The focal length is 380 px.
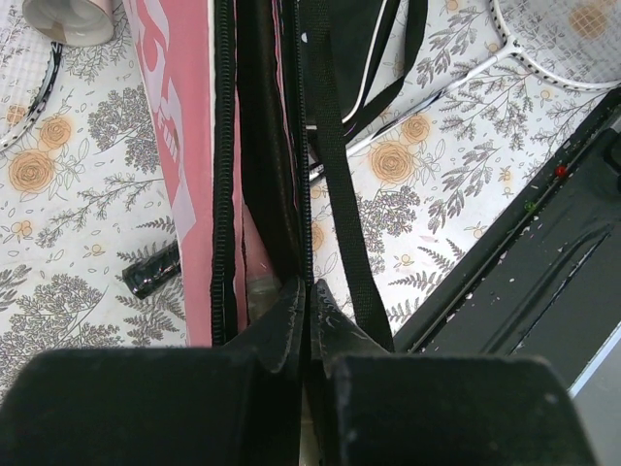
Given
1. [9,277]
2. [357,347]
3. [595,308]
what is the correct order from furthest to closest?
[595,308], [9,277], [357,347]

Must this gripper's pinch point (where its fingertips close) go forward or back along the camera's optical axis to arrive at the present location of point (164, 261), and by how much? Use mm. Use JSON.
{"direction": "forward", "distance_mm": 160}

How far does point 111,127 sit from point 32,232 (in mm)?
115

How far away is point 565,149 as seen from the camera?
0.367 m

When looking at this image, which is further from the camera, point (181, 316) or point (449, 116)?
point (449, 116)

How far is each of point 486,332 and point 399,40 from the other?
0.290 m

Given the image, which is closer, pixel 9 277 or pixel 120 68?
pixel 9 277

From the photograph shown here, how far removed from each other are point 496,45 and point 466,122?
0.298 feet

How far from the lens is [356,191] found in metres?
0.348

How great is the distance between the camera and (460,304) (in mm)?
341

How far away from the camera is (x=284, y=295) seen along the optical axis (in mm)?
120

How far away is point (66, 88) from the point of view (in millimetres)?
346

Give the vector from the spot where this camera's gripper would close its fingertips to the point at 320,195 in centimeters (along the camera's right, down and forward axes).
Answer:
(1.0, -5.7, 19.6)

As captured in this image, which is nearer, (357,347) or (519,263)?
(357,347)

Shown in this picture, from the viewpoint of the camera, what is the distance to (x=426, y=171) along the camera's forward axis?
35.5cm

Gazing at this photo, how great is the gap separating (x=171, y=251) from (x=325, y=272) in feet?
0.434

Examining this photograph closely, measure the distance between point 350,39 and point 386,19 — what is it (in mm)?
42

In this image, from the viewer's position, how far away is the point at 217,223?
0.410 feet

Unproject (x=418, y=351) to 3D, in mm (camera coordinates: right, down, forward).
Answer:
(94, 102, 333)

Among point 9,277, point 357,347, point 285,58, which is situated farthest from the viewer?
point 9,277

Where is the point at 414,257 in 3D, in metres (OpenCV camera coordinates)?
(0.093, 0.019, 0.344)

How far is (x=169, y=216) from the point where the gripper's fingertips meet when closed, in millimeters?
228

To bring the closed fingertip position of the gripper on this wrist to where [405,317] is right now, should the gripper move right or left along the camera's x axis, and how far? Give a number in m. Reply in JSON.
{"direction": "right", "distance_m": 0.085}

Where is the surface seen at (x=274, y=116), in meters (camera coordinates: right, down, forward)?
(-0.014, -0.045, 0.141)

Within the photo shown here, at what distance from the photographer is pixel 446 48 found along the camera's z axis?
1.222ft

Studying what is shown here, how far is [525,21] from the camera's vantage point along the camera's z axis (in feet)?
1.252

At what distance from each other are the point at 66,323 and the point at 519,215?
42.0cm
